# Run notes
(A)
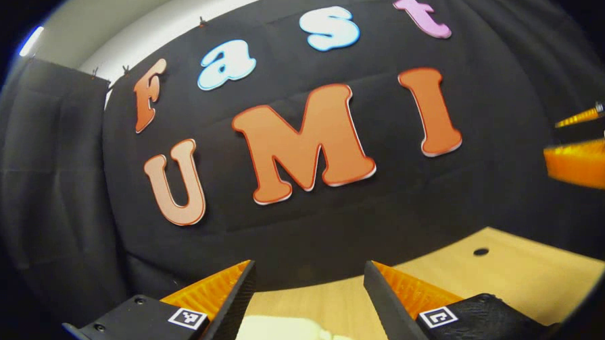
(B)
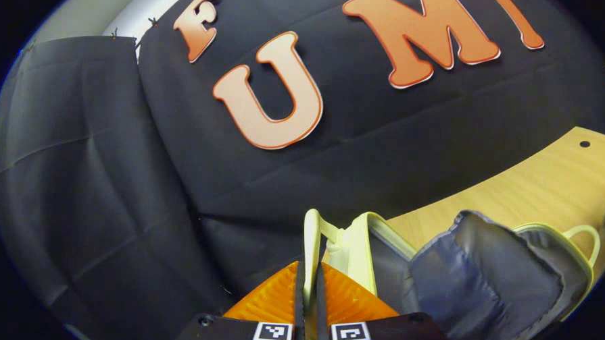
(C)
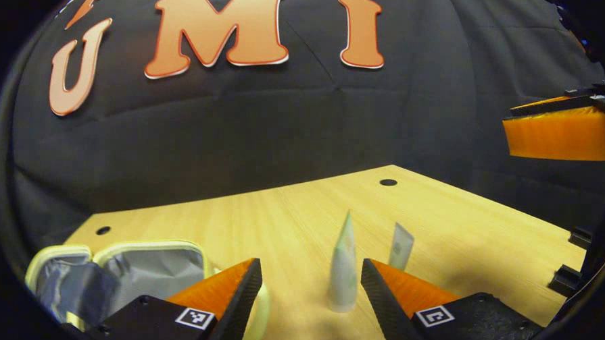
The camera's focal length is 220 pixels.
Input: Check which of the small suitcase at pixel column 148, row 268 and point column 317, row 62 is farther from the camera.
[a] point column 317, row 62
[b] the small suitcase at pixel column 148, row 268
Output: a
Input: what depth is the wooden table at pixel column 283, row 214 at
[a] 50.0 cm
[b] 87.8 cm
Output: a
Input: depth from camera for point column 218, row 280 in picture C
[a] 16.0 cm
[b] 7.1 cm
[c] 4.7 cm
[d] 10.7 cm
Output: d
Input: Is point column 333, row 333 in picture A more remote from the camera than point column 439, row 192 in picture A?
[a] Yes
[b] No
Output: b
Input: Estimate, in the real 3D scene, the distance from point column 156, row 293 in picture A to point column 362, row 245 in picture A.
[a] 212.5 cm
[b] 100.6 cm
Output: b
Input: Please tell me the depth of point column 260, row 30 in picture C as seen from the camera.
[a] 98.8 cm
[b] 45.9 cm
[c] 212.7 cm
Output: b
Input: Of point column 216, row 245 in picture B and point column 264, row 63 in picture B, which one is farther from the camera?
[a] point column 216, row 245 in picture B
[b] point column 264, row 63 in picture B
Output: a
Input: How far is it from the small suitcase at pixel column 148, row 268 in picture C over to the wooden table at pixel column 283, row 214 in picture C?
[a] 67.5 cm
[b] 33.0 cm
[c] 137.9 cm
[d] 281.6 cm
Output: b
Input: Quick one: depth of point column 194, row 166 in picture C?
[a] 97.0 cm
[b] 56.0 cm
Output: b
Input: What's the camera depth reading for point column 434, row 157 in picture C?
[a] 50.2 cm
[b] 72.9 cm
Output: b
